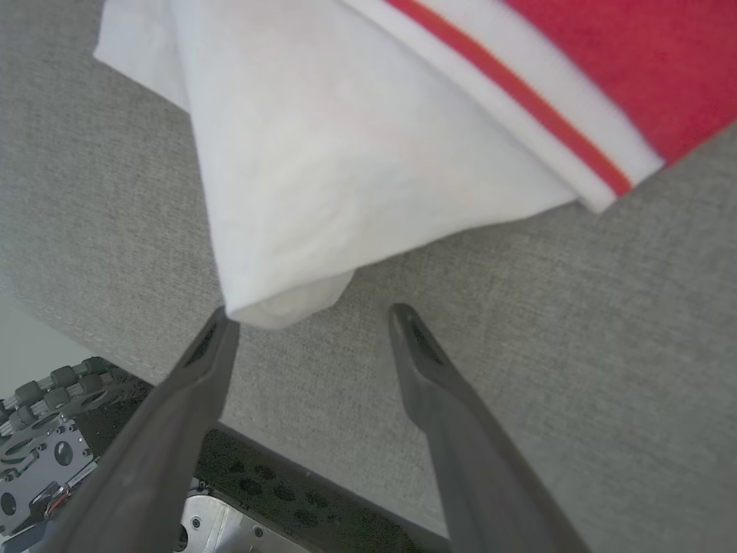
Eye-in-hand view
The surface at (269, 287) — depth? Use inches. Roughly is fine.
3 in
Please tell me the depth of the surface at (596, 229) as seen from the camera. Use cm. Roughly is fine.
9 cm
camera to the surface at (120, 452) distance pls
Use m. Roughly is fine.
0.06 m
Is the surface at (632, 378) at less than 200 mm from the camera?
yes
